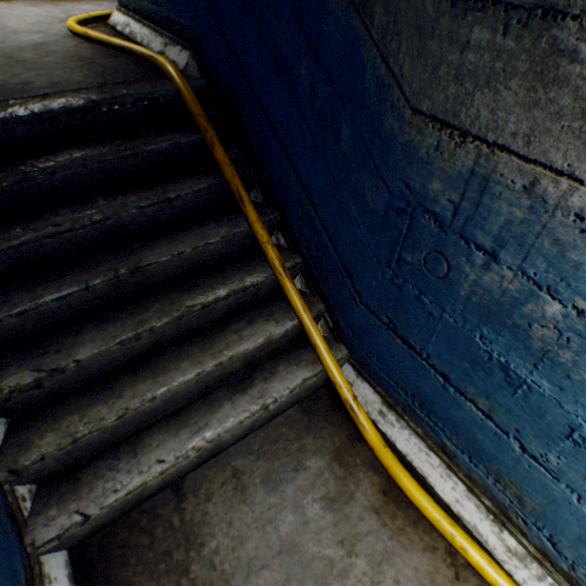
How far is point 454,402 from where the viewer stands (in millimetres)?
1762

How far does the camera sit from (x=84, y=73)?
2392 mm

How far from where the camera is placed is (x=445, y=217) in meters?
1.39

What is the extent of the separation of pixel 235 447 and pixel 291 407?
374mm

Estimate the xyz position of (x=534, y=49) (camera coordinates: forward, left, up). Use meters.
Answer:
(0.97, -0.61, 0.62)

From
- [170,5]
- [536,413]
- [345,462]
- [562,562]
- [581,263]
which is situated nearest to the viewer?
[581,263]

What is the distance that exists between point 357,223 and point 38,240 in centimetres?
151

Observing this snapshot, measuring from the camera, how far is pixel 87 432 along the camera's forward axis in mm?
1723

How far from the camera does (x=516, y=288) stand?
51.0 inches

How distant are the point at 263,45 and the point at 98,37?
1757 mm

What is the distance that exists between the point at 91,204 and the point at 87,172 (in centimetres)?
17

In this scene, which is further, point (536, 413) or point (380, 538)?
point (380, 538)

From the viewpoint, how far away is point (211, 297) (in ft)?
6.77

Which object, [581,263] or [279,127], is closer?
[581,263]

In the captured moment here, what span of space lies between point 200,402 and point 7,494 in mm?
846

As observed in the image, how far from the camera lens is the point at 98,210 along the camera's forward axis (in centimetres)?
193

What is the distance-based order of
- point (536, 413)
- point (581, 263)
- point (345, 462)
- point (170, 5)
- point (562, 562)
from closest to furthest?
point (581, 263) < point (536, 413) < point (562, 562) < point (345, 462) < point (170, 5)

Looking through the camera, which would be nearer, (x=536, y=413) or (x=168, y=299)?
(x=536, y=413)

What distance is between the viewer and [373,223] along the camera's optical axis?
1.71m

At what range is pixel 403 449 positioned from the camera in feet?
6.90

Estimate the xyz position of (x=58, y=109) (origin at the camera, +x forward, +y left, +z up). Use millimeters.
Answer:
(1940, 1240, 972)

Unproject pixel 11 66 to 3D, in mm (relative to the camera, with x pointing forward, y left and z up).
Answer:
(2418, 1884, 1520)

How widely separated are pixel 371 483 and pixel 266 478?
526 mm
